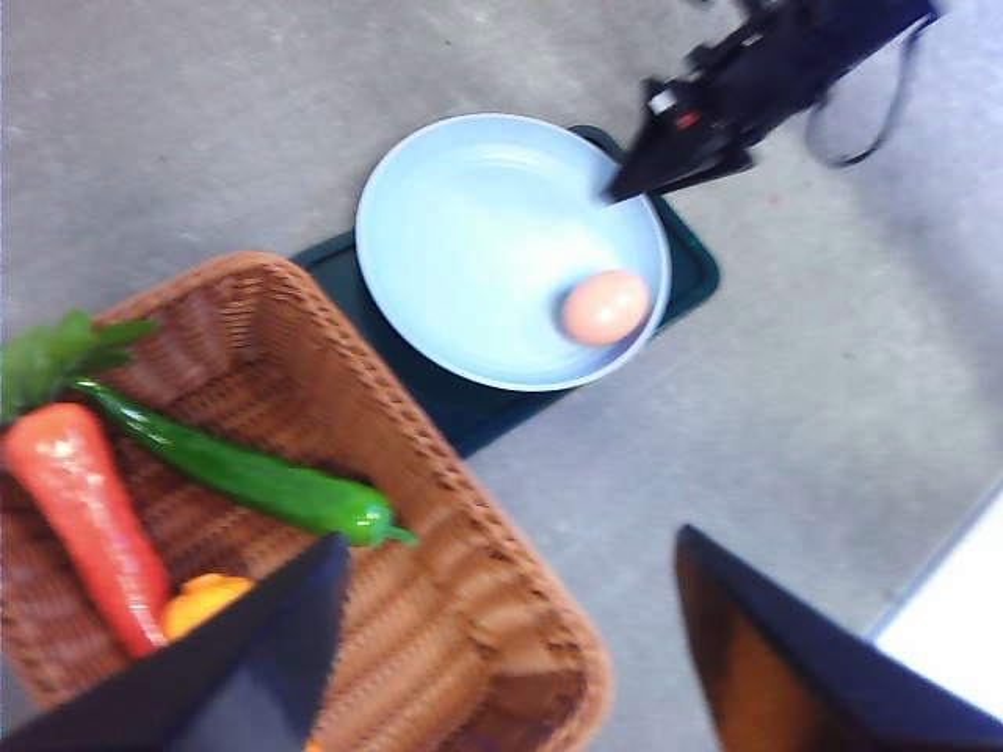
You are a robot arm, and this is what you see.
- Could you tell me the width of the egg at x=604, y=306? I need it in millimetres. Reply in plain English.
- Edge to edge, the egg at x=604, y=306 spans 61 millimetres.
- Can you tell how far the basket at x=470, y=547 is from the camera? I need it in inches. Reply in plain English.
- From the viewpoint of this photo, the basket at x=470, y=547 is 14.0 inches away.
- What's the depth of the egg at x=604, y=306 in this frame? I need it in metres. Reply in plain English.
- Looking through the camera, the egg at x=604, y=306 is about 0.445 metres away.
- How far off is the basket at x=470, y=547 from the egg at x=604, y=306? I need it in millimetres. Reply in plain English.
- The egg at x=604, y=306 and the basket at x=470, y=547 sit about 175 millimetres from each other.
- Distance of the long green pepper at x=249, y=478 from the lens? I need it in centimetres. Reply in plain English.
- The long green pepper at x=249, y=478 is at a depth of 35.9 centimetres.
